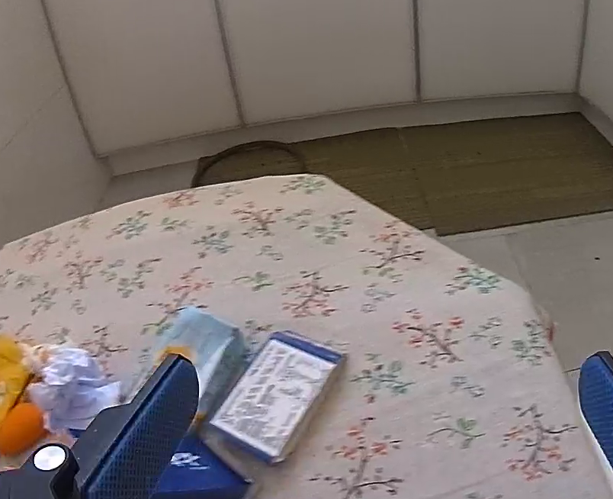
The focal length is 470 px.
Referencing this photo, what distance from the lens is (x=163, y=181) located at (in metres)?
1.08

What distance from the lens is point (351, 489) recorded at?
265mm

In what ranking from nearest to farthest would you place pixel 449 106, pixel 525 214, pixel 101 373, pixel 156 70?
1. pixel 101 373
2. pixel 525 214
3. pixel 156 70
4. pixel 449 106

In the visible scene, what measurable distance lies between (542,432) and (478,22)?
867mm

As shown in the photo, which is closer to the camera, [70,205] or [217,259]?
[217,259]

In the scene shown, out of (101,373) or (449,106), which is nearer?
(101,373)

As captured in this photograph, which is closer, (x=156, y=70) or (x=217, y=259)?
(x=217, y=259)

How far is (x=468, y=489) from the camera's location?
0.25 meters

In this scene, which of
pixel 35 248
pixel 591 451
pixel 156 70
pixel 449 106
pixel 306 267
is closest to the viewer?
pixel 591 451

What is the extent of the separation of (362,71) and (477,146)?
0.30 m

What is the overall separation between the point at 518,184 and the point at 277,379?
0.72 metres

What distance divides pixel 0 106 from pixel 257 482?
80.1cm

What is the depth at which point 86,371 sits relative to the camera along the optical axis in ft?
1.02

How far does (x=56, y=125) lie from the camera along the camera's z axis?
903 mm

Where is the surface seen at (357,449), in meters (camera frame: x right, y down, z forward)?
(0.029, 0.129, 0.285)

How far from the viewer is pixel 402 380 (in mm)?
317

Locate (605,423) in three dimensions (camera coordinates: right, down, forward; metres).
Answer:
(0.061, 0.038, 0.080)

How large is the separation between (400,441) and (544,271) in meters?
0.52

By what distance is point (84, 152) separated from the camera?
1023 mm

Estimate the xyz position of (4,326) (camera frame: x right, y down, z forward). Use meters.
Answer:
(-0.328, 0.084, 0.425)

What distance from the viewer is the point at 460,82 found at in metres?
0.95

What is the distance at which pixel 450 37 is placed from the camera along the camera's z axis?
88.1cm

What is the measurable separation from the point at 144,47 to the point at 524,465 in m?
0.98
